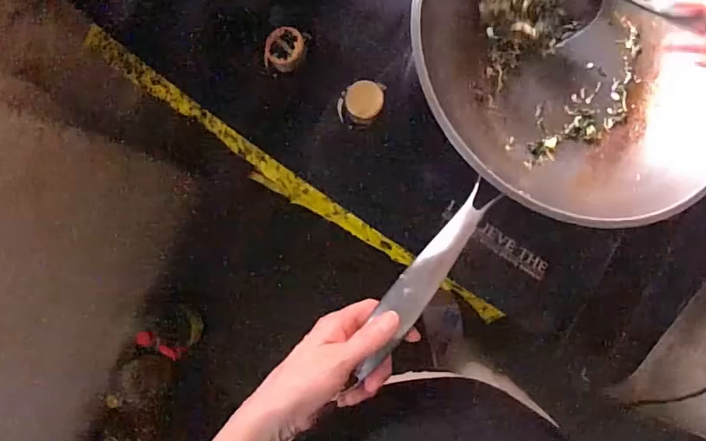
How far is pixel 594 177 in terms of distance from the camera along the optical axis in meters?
0.493

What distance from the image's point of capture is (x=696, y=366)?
1.702 feet

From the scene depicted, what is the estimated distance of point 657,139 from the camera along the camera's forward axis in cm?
48.2

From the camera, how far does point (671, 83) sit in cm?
49.4

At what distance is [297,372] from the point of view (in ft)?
1.218
